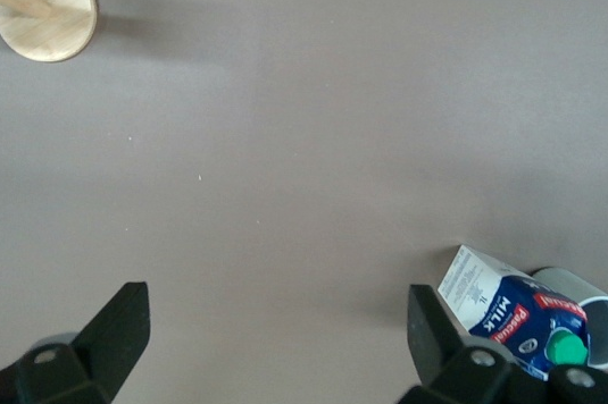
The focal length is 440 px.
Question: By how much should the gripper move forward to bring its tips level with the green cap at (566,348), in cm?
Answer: Approximately 20.4 cm.

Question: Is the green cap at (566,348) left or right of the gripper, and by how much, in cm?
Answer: Should be 23.6 cm right.

